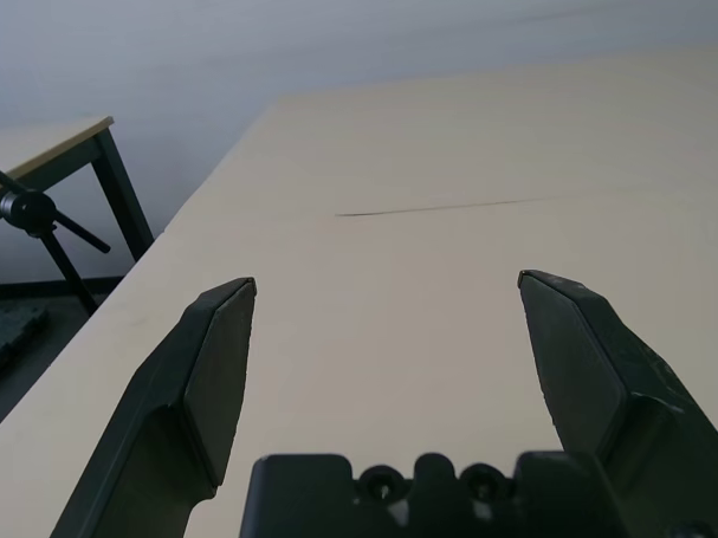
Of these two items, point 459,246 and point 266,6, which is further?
point 266,6

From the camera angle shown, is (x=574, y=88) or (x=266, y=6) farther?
(x=266, y=6)

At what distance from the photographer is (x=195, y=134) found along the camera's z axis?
141.2 cm

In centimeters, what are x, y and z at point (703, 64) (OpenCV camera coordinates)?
(53.0, -31.6, 72.6)

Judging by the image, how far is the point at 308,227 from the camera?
45.6cm

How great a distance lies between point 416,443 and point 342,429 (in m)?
0.041

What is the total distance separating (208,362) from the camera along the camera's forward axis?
0.296 feet

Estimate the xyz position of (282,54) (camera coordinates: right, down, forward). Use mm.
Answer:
(-196, -545, 1190)

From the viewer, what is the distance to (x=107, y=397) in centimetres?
29.3

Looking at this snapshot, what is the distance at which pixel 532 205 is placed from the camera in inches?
16.88

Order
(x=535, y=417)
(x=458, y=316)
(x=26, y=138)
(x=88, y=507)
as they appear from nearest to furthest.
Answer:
1. (x=88, y=507)
2. (x=535, y=417)
3. (x=458, y=316)
4. (x=26, y=138)

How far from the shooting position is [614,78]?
736 millimetres

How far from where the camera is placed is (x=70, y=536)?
2.35 inches

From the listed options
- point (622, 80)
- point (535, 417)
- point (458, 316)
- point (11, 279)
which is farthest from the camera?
point (11, 279)

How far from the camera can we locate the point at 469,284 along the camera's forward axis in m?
0.341

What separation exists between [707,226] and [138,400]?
16.46 inches

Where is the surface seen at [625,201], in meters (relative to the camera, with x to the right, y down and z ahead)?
(0.232, -0.059, 0.408)

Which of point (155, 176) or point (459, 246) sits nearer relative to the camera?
point (459, 246)

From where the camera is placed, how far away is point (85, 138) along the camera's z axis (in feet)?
3.288

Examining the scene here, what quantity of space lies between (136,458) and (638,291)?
0.323m

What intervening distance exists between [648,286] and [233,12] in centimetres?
117.8

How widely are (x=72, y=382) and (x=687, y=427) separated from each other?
1.131ft

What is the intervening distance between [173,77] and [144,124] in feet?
0.669
